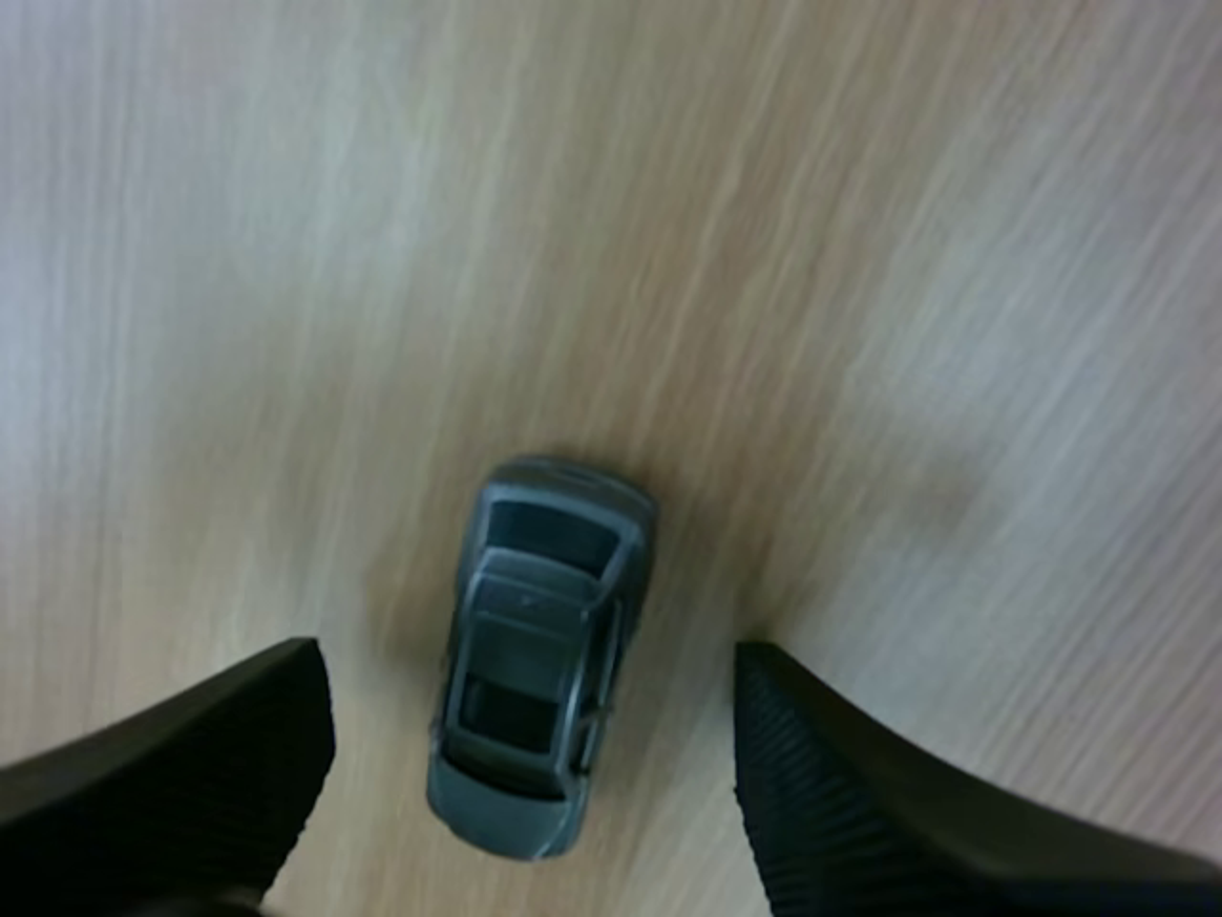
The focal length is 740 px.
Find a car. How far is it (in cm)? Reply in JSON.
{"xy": [558, 545], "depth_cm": 9.9}
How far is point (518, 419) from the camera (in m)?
0.108
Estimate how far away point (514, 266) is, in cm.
10.0
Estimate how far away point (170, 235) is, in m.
0.105
